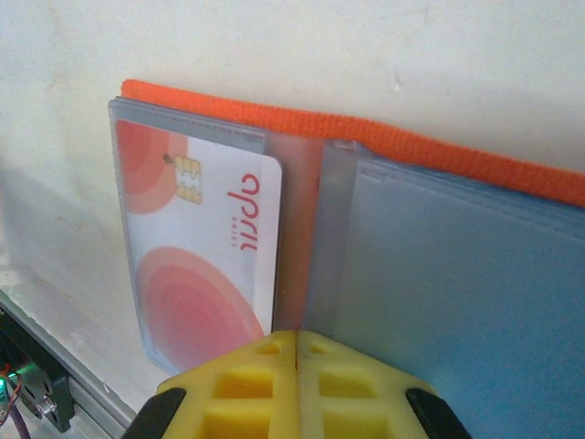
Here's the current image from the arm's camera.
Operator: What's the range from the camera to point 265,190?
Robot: Maybe 8.0 centimetres.
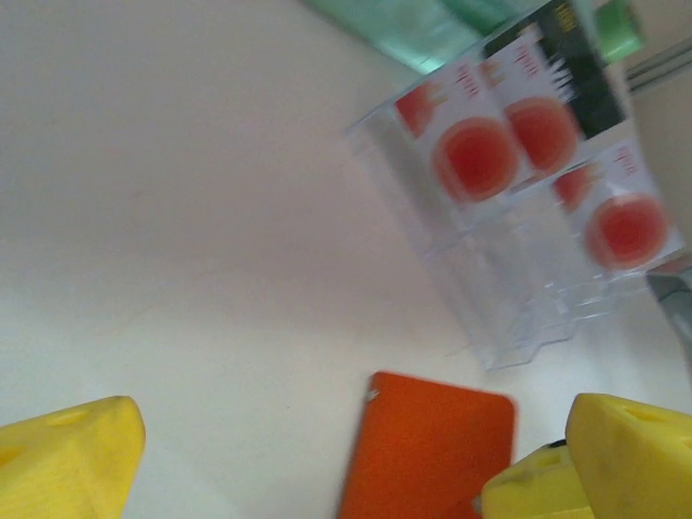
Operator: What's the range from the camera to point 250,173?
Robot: Maybe 22.7 centimetres.
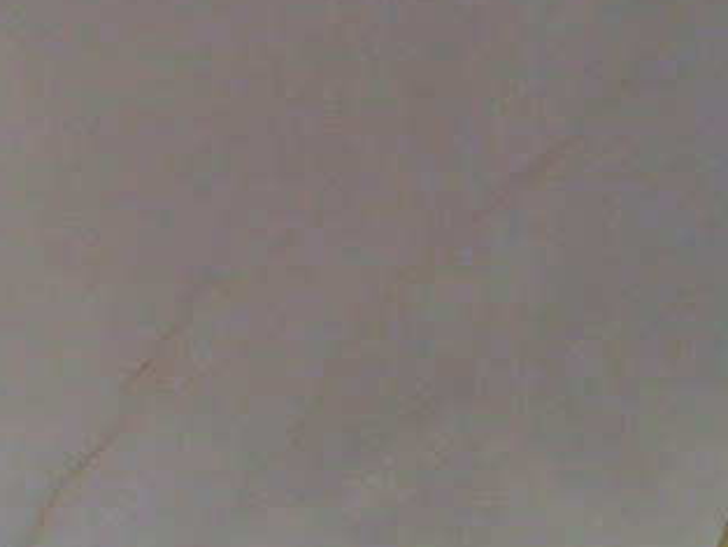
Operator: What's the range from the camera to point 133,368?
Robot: Maybe 23.4 centimetres.
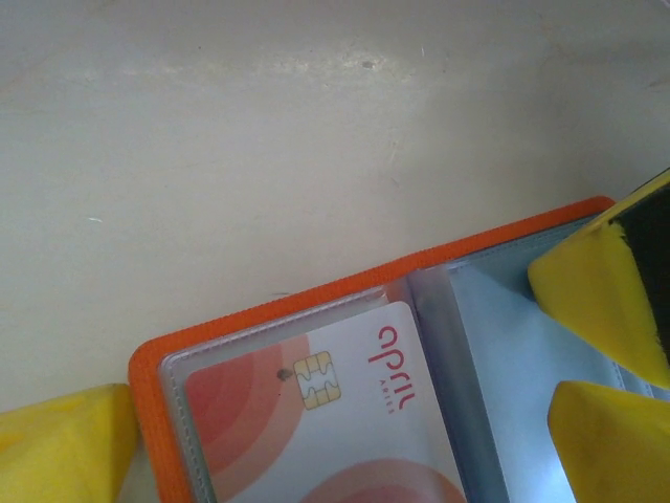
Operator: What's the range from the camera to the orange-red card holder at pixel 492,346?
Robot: Maybe 11.0 centimetres.
